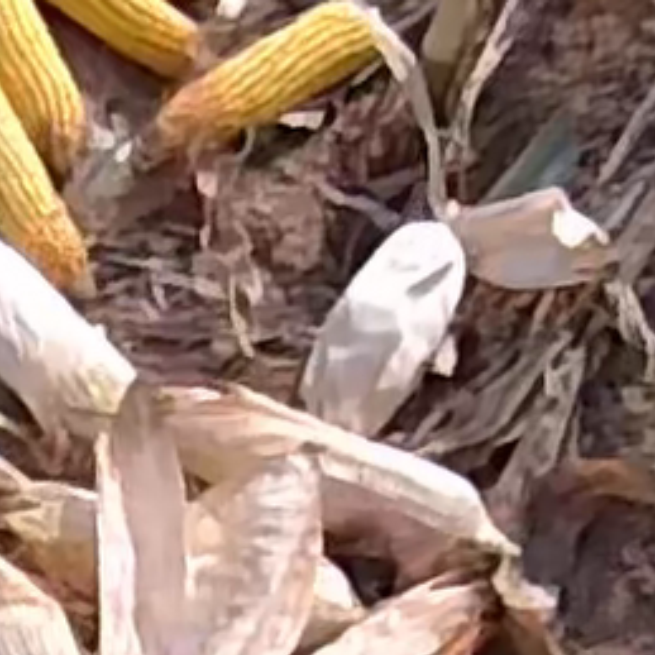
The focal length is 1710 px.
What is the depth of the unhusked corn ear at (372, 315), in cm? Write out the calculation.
Endpoints: (449, 226), (327, 421)
Physical span ≈ 15.9 cm
Apparent span = √((449 − 327)² + (421 − 226)²) = 230 px
Depth = focal length × physical span ÷ apparent span = 1710 × 15.9 ÷ 230 = 118.2 cm
